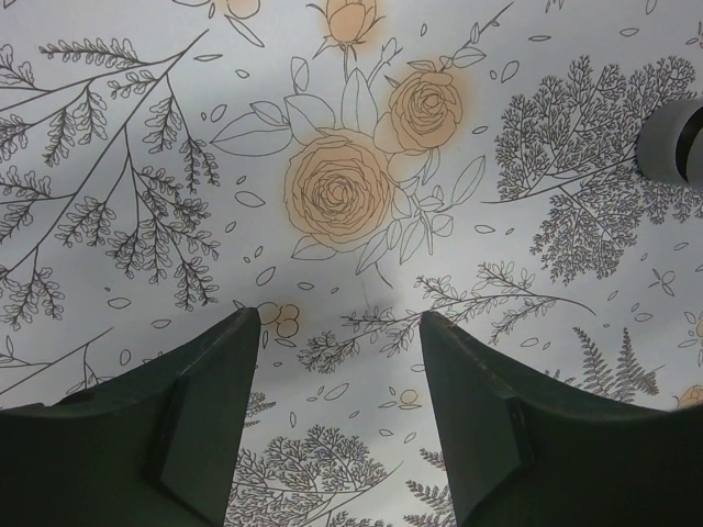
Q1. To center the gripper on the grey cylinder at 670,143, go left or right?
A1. Right.

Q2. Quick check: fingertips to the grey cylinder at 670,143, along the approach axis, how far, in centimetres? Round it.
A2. Roughly 6 cm.

